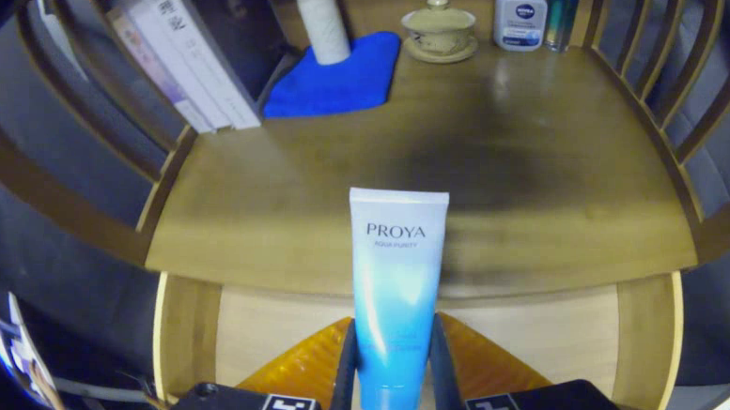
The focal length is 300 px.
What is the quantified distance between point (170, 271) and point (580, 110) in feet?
1.445

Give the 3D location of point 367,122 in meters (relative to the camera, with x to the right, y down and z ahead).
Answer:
(0.001, -0.089, 0.275)

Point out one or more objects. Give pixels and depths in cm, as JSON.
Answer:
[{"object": "white pump bottle", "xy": [321, 13], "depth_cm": 26.8}, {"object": "folded blue cloth", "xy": [338, 83], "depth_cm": 29.8}, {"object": "wooden countertop", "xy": [540, 167], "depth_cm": 21.1}, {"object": "saucer", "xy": [441, 59], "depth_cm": 29.2}, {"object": "slim teal bottle", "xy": [562, 8], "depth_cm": 22.1}, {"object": "white-and-blue tube", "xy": [396, 298], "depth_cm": 11.6}]

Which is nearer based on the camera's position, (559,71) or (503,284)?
(503,284)

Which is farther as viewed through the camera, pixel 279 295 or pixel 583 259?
pixel 279 295

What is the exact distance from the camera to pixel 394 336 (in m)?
0.116

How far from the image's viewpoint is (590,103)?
9.14 inches

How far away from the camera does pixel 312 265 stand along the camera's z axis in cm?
21.3

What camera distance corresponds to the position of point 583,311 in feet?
0.723

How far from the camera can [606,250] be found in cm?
16.4

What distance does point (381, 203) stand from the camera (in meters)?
0.113

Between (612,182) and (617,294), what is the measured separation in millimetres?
143

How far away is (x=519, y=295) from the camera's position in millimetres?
171

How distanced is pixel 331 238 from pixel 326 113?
15.3 centimetres

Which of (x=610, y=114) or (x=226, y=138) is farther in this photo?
(x=226, y=138)

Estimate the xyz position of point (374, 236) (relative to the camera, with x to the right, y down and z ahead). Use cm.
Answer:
(0.3, 1.4, 11.5)

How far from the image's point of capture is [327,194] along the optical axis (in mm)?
242

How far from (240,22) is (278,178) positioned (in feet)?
0.654
